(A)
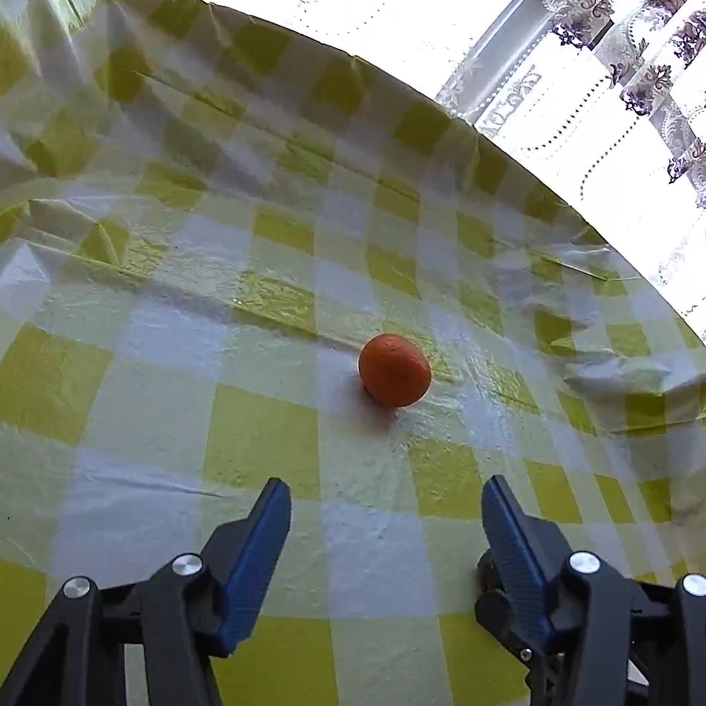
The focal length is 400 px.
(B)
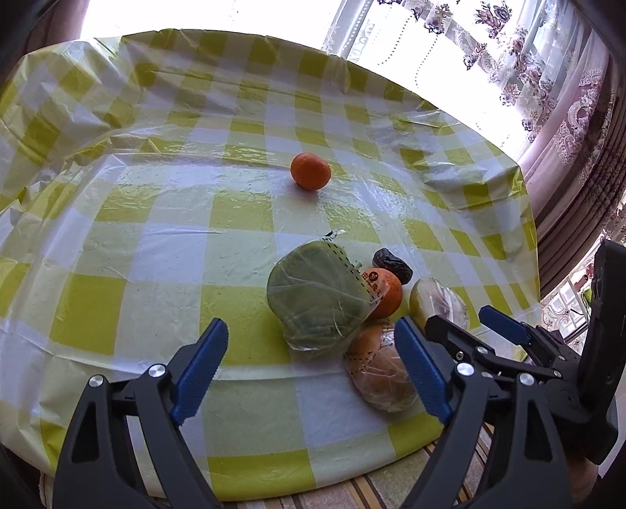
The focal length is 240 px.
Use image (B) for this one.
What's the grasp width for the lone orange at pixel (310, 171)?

about 4.7 cm

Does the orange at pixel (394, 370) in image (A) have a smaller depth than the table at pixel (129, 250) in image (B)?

nope

